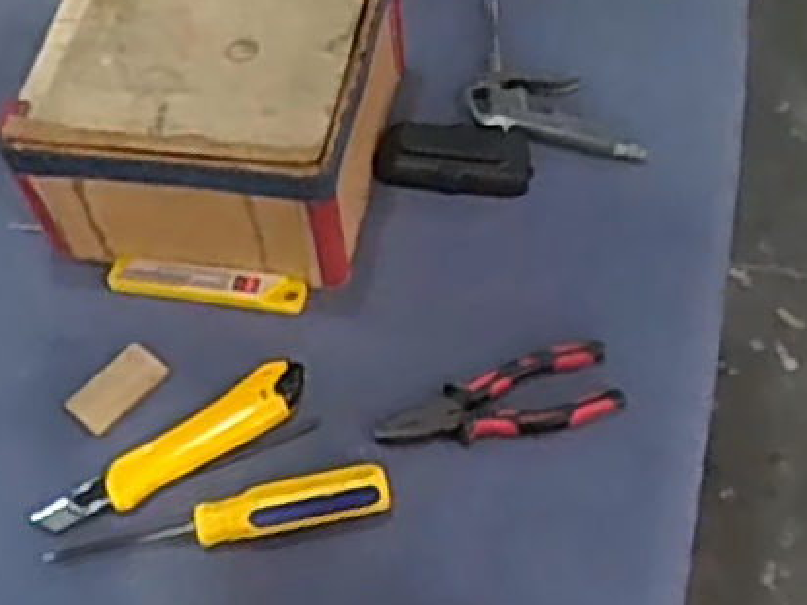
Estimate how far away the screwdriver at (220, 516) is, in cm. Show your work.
Opposite edges: (42, 560), (390, 483)
True span across the line of sight ≈ 21.0 cm
Span in pixels = √((390 − 42)² + (560 − 483)²) = 356 px
Focal length ≈ 1210 px
Distance from the camera = focal length × true span / span in pixels = 1210 × 21.0 / 356 = 71.4 cm
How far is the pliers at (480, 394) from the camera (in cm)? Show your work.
Opposite edges: (377, 426), (601, 362)
True span across the line of sight ≈ 14.8 cm
Span in pixels = √((601 − 377)² + (426 − 362)²) = 233 px
Distance from the camera = focal length × true span / span in pixels = 1210 × 14.8 / 233 = 76.9 cm
